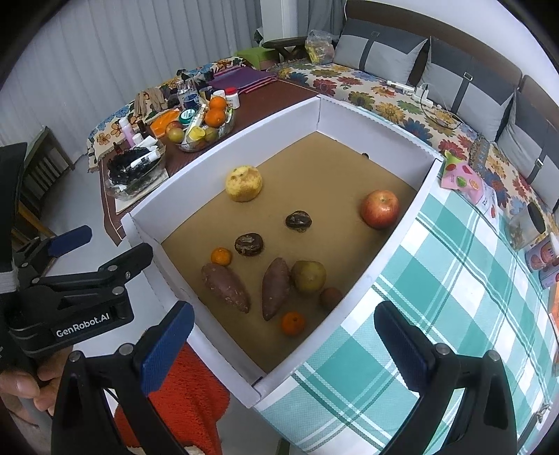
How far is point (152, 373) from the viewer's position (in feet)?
0.204

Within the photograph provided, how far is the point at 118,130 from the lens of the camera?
736 millimetres

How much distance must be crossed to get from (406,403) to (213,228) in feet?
1.407

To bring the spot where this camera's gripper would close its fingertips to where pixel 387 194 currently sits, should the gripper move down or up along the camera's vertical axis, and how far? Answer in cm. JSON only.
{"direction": "up", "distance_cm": 11.1}

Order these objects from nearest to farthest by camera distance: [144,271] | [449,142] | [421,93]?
[144,271], [449,142], [421,93]

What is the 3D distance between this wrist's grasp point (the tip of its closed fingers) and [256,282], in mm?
189

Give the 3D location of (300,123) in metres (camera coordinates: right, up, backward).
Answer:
(0.040, 0.260, -0.427)

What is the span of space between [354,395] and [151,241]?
1.253 ft

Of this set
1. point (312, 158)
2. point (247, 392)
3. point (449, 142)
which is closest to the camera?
point (247, 392)

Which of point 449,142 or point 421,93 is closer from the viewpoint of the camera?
point 449,142

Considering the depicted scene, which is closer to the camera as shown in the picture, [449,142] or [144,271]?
[144,271]

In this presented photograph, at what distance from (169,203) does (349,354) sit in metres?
0.358

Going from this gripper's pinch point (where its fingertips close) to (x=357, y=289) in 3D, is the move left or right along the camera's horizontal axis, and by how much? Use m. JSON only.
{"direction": "right", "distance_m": 0.075}

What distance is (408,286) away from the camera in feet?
0.984

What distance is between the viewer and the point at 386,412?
0.686ft

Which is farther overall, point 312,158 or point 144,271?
point 312,158

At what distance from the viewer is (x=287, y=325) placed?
263 mm

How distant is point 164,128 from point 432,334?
0.969 m

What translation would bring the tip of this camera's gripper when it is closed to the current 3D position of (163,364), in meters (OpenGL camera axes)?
(-0.053, -0.017, 0.058)

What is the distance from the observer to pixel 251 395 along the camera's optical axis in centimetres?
16.0

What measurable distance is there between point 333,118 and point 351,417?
1.854 feet

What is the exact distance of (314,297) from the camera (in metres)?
0.299

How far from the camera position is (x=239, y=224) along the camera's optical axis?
0.361m

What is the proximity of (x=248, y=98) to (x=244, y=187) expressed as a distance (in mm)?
660

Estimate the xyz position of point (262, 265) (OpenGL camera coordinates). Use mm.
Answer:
(-31, -37, -325)

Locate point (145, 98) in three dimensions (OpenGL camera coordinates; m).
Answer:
(-0.698, 0.722, -0.751)

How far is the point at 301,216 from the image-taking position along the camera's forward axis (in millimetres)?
333
